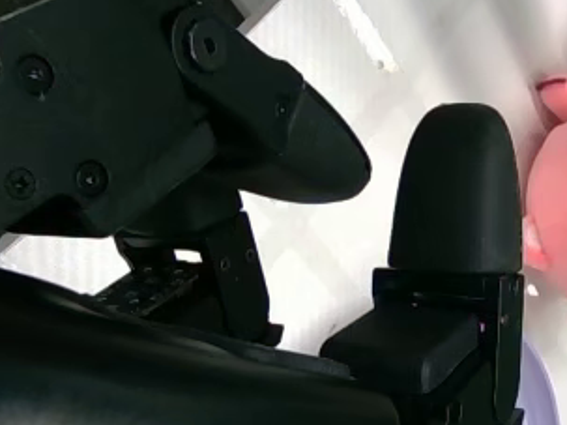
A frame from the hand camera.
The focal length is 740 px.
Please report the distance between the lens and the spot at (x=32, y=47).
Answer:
Approximately 8.0cm
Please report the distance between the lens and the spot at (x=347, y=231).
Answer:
Approximately 33.3cm
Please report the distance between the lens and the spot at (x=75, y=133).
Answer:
Approximately 8.3cm
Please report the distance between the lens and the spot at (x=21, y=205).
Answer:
Approximately 7.9cm
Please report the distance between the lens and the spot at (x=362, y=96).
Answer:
Approximately 33.7cm
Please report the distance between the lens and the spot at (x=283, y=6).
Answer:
Approximately 30.9cm
